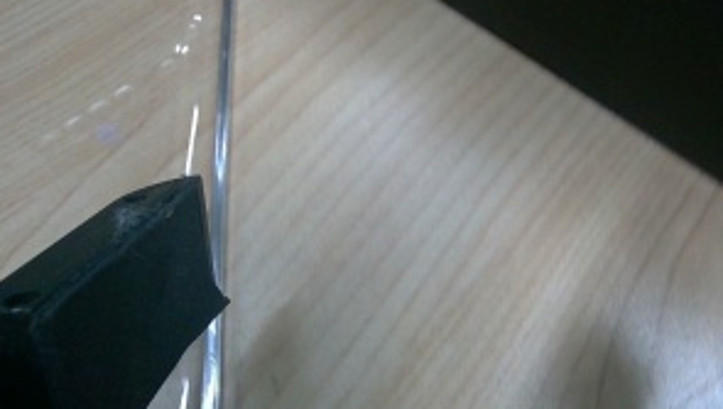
point-to-point distance the surface at (648,273)–the surface at (540,3):
7.1 cm.
the surface at (648,273) depth from viewpoint:
11.4 cm.
camera depth of the surface at (123,138):
13.9 cm.
farther one between the surface at (158,282) and the surface at (138,86):
The surface at (138,86).
distance between the surface at (123,138) and the surface at (322,346):
7.3 cm.
the surface at (540,3) depth from viewpoint:
12.8 cm.
